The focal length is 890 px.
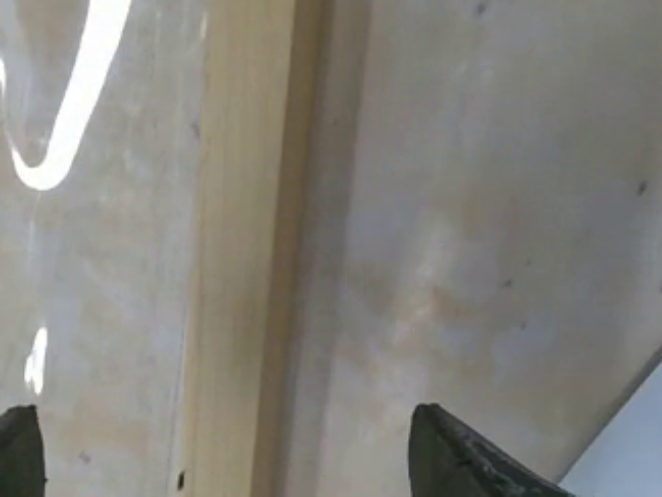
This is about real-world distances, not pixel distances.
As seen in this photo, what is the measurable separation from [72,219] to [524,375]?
10.2 centimetres

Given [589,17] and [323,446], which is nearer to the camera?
[589,17]

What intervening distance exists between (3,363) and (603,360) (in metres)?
0.137

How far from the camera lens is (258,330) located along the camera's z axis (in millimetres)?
171

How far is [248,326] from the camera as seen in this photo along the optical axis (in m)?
0.171

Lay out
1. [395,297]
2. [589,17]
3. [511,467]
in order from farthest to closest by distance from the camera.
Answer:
[395,297] → [589,17] → [511,467]

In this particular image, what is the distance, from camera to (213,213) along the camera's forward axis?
0.549 ft

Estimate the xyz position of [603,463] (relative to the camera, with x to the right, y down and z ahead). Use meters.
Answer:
(0.051, 0.041, 0.170)

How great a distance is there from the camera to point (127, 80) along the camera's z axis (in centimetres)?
18.2

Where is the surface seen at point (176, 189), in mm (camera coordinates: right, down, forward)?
(-33, -12, 184)

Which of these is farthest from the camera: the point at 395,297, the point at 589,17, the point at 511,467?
the point at 395,297

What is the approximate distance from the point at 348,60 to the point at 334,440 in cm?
7.8

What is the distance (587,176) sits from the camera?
0.160 m

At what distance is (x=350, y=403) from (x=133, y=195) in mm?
64

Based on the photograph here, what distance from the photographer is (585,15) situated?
0.508ft

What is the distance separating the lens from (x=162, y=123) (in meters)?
0.181

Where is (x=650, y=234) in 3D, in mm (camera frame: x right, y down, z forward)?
(55, -2, 160)

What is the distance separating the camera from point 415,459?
14.6 cm

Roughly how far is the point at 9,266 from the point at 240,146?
0.242 feet

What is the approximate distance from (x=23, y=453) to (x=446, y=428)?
63 mm

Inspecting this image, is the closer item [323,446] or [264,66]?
[264,66]

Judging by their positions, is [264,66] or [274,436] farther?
[274,436]

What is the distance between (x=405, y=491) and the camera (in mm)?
185
